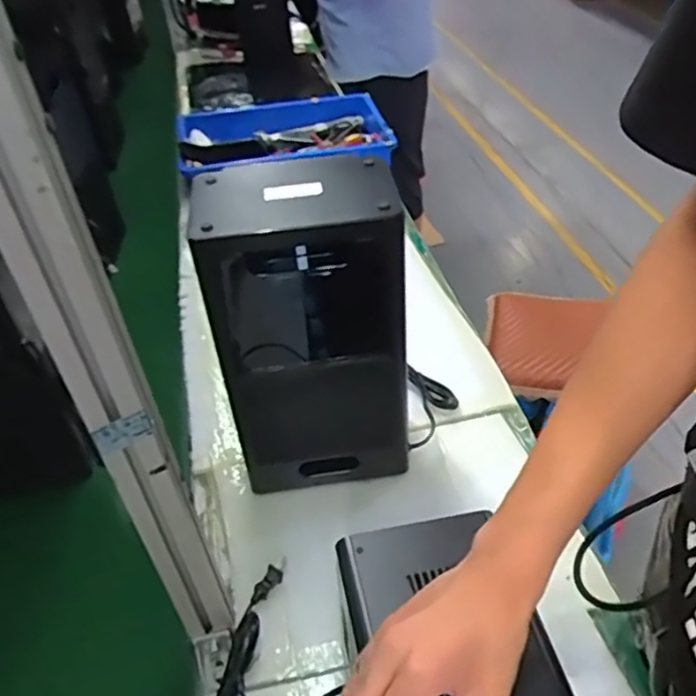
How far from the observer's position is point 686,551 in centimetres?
42.3

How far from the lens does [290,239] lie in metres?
0.610

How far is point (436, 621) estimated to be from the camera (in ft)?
1.273

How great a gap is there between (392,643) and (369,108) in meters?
1.403

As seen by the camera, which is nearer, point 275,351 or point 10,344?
point 10,344

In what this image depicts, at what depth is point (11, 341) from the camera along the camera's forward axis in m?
0.681

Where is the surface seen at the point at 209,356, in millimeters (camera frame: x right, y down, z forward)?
(-209, 14, 1033)

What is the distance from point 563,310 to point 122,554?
86.7 cm

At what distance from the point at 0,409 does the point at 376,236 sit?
1.578 feet

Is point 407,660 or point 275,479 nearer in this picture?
point 407,660

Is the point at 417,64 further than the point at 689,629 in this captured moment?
Yes

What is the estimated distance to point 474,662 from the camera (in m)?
0.382

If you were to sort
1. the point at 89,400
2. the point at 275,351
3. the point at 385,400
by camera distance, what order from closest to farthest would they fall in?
the point at 89,400, the point at 385,400, the point at 275,351

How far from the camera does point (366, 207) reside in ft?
2.019

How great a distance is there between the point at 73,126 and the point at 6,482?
621mm

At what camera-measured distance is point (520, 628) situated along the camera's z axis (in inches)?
15.55

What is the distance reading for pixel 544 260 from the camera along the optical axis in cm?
263.7

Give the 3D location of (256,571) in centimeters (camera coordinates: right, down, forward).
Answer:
(-9.7, 23.6, 71.4)

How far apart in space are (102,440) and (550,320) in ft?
3.171

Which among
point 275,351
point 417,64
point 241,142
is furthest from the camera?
point 417,64

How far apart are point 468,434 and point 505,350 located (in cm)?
44.3

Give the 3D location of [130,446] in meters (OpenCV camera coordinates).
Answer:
(-0.155, 0.071, 0.489)

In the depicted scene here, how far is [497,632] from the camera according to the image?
0.390 metres
